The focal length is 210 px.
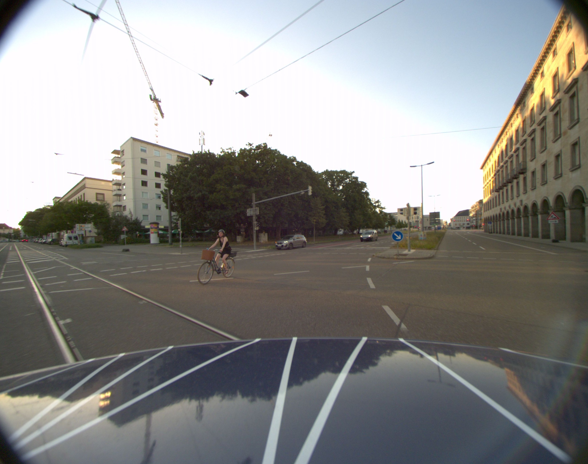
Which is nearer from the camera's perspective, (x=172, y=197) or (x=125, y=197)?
(x=172, y=197)

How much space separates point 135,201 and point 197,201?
111 ft

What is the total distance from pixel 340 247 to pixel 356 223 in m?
29.1

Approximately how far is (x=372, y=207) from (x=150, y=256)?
240ft

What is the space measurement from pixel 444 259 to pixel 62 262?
25.3 m

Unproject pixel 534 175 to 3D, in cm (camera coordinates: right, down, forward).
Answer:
(3148, -772, 2718)

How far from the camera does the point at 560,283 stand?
625 cm

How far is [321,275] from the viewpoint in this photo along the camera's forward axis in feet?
26.3

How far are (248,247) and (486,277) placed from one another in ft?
75.1

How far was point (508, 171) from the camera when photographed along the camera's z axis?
3777cm

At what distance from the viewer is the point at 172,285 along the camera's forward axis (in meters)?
6.98

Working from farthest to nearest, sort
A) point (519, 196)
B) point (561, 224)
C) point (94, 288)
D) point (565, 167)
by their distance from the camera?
point (519, 196) → point (561, 224) → point (565, 167) → point (94, 288)

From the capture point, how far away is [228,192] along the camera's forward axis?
2612 cm

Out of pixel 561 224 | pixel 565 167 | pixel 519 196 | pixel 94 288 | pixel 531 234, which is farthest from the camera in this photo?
pixel 519 196

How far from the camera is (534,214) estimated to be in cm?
2771

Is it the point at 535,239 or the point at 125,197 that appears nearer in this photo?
the point at 535,239

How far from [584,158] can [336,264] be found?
77.3ft

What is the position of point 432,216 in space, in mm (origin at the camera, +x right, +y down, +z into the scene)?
(30740, -3903, 46263)

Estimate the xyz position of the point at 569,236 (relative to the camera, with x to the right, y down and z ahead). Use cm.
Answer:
(2556, 24, 1926)

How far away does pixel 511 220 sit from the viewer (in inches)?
1459

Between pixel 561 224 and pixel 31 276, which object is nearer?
pixel 31 276

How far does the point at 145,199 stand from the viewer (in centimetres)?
4977

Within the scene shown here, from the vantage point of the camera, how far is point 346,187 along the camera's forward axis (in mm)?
52668
